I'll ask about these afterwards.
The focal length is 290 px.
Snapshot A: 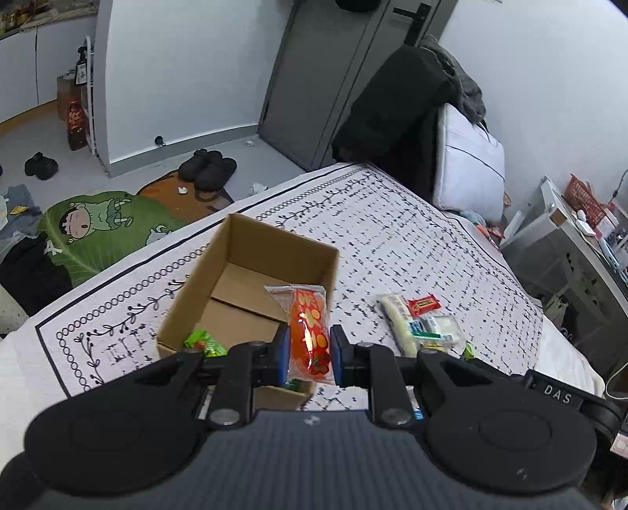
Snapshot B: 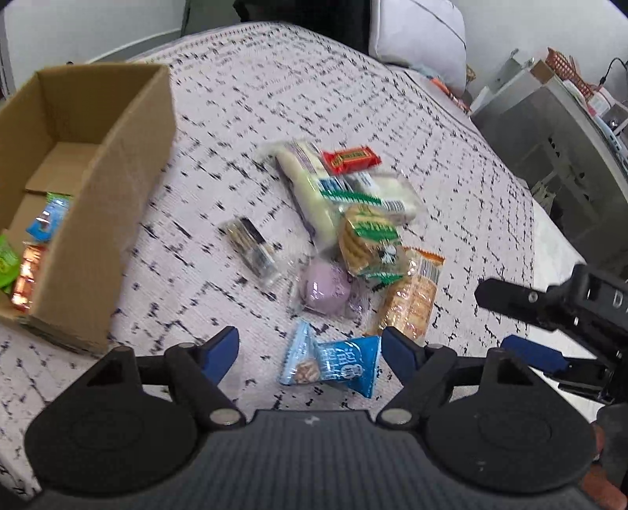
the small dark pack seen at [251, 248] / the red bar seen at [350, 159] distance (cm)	15.0
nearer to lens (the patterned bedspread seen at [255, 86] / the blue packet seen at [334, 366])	blue packet
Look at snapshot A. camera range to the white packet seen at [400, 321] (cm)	41.5
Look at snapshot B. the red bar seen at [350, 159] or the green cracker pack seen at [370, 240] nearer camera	green cracker pack
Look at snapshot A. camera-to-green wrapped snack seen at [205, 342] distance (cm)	31.3
